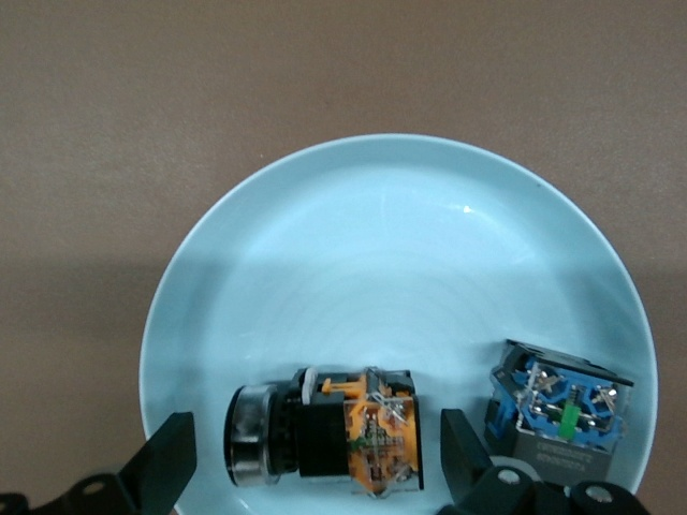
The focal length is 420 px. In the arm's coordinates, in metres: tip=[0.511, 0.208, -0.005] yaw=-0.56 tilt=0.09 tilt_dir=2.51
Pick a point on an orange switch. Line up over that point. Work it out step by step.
Orange switch: at (327, 439)
Going straight down, the gripper lands at: (320, 419)
Error right in the image ≈ 0.006 m
Error up in the image ≈ 0.005 m, ignoring height (the point only appears below the landing spot because of the viewpoint)
Image right, in the arm's axes = (cos(yaw), sin(yaw)) = (cos(-0.56), sin(-0.56)) = (0.847, -0.531)
Image up, in the arm's axes = (-sin(yaw), cos(yaw)) = (0.531, 0.847)
Move = error right × image right + error up × image up = 0.006 × (0.847, -0.531) + 0.005 × (0.531, 0.847) = (0.008, 0.001) m
Goal = tip + move = (0.511, 0.208) + (0.008, 0.001) = (0.519, 0.209) m
Length of the move = √(0.008² + 0.001²) = 0.008 m
Lined up before the move (within 0.02 m)? 0.008 < 0.02, so yes
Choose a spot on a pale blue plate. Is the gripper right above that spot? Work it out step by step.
Pale blue plate: at (397, 230)
Going straight down, the gripper lands at: (320, 419)
Error right in the image ≈ 0.031 m
Error up in the image ≈ 0.074 m
Image right, in the arm's axes = (cos(yaw), sin(yaw)) = (cos(-0.56), sin(-0.56)) = (0.847, -0.531)
Image up, in the arm's axes = (-sin(yaw), cos(yaw)) = (0.531, 0.847)
Move = error right × image right + error up × image up = 0.031 × (0.847, -0.531) + 0.074 × (0.531, 0.847) = (0.066, 0.046) m
Goal = tip + move = (0.511, 0.208) + (0.066, 0.046) = (0.577, 0.254) m
Length of the move = √(0.066² + 0.046²) = 0.080 m
Lined up (within 0.02 m)? 0.080 ≥ 0.02, so no
